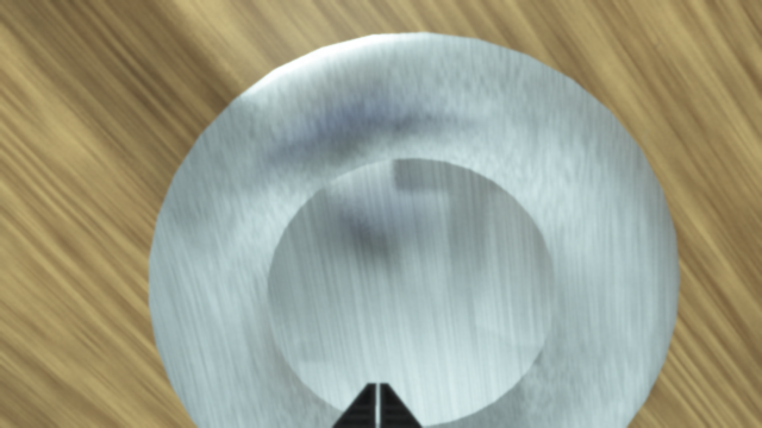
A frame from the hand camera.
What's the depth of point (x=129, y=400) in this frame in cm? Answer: approx. 24.4 centimeters
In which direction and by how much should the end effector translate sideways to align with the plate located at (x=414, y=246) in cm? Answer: right by 1.7 centimeters
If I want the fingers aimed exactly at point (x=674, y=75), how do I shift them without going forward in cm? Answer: right by 13.1 centimeters, up by 10.8 centimeters
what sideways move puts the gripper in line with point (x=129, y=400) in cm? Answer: left by 13.1 centimeters
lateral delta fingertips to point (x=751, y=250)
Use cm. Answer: right by 17.9 centimeters
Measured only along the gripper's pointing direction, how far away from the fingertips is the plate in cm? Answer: approx. 7.1 centimeters
